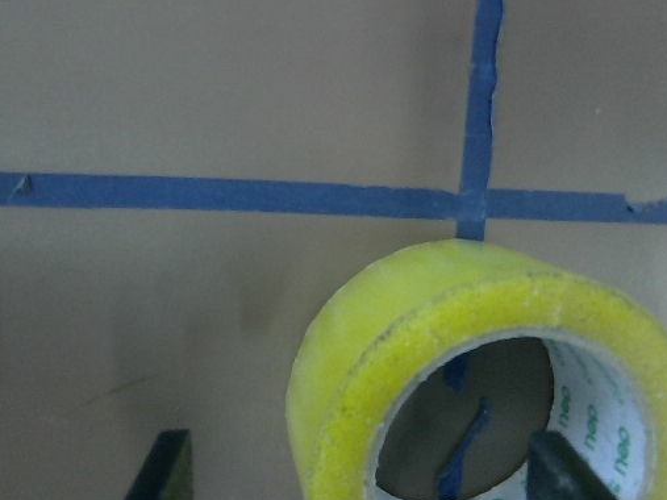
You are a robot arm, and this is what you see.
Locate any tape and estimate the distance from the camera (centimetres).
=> x=478, y=308, 15.6 cm
